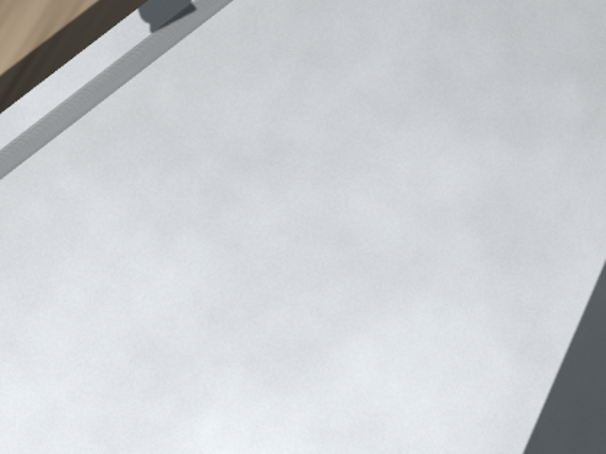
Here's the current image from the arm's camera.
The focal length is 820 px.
Looking at this photo, what's the depth of the tray at (362, 285)?
Depth: 10.9 inches.
I'd like the distance from the camera to pixel (528, 275).
Its depth is about 11.0 inches.
Straight-line distance, the tray at (362, 285) to pixel (333, 116)?
The distance is about 2.3 inches.
How far away does pixel (253, 313) sit from the point where this was shot?
10.8 inches or so.
Estimate depth: pixel (472, 35).
Approximately 10.8 inches.
